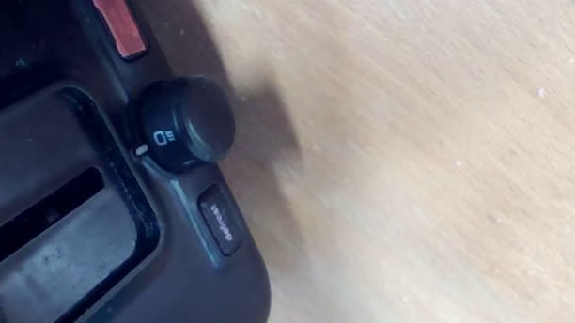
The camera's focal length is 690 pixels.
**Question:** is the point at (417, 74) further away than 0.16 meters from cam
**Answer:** Yes

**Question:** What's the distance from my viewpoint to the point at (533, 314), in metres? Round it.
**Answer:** Looks like 0.31 meters.

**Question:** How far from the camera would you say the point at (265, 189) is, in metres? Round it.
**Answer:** The depth is 0.36 meters.

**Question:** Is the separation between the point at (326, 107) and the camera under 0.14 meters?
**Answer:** No

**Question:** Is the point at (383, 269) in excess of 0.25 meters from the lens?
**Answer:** Yes

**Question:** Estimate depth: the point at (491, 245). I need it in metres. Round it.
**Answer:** It's roughly 0.31 meters from the lens.

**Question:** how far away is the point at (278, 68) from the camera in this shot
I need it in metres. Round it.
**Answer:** That's 0.32 meters.

